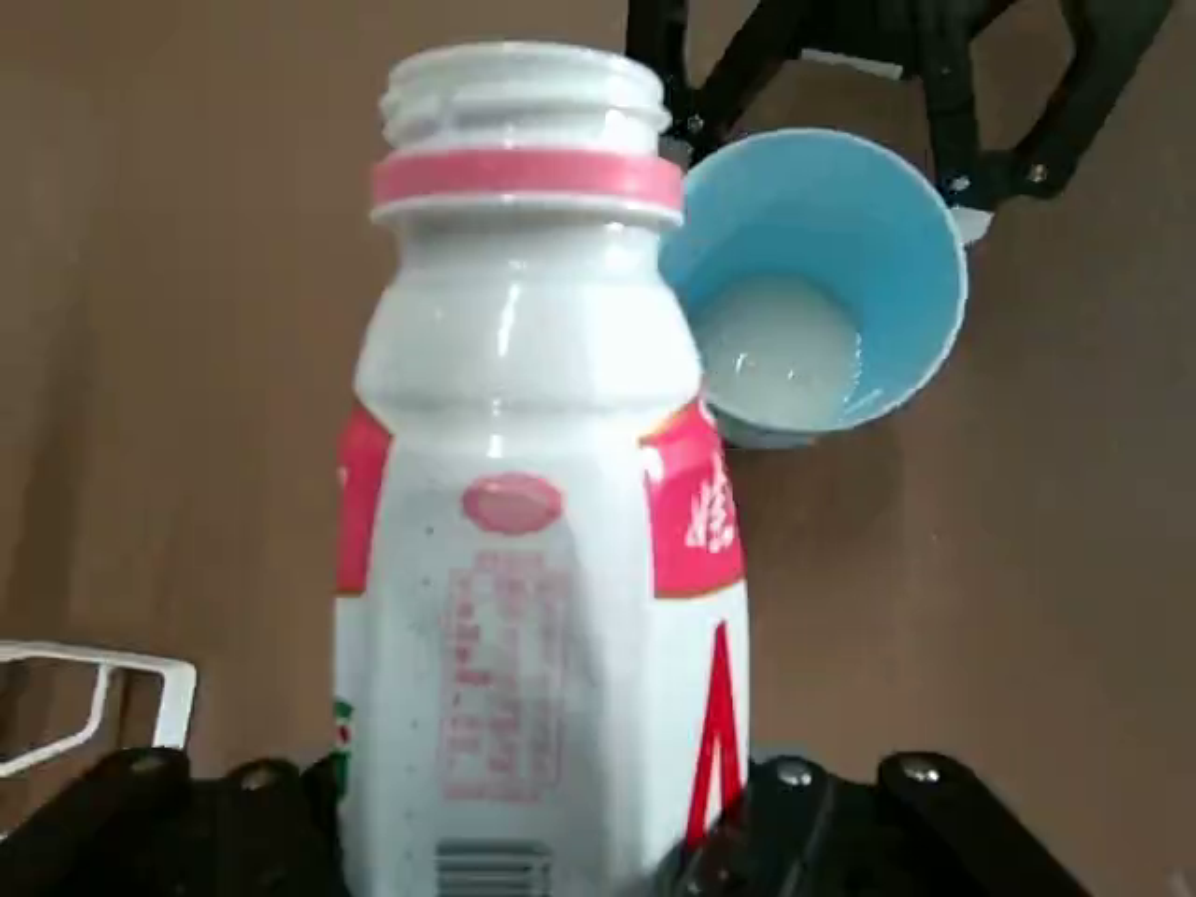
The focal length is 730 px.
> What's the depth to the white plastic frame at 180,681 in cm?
25.1 cm
